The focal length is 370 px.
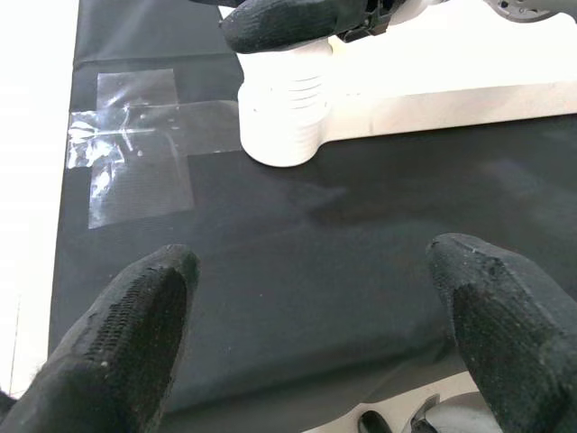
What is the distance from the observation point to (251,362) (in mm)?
166

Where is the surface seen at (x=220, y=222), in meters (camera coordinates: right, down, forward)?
(-0.038, 0.002, 0.200)

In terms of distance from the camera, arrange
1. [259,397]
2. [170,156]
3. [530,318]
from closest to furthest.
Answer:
1. [530,318]
2. [259,397]
3. [170,156]

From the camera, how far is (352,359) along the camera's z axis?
6.83 inches

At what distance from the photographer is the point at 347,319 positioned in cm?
18.2

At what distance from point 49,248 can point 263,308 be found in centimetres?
10.8

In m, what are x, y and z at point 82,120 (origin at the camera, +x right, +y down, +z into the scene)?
(-0.128, -0.061, 0.225)

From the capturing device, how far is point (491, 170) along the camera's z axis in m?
0.25

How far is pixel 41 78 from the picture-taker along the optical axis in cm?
23.9

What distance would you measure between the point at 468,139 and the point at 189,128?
0.19 metres

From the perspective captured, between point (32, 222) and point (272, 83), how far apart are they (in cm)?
14.0

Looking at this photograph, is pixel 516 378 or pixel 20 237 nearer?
pixel 516 378

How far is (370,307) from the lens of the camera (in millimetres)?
187

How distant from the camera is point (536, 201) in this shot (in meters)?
0.24

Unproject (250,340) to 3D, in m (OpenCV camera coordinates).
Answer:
(-0.019, 0.056, 0.170)

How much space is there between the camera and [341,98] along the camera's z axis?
218 mm

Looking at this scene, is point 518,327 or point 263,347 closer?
point 518,327

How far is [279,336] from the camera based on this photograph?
0.568 feet

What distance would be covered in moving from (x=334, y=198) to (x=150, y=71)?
15.6 centimetres

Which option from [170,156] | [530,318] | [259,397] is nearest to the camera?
[530,318]

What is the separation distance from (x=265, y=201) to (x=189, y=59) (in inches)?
5.17

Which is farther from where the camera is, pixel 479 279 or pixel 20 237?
pixel 20 237

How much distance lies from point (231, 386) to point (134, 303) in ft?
0.36
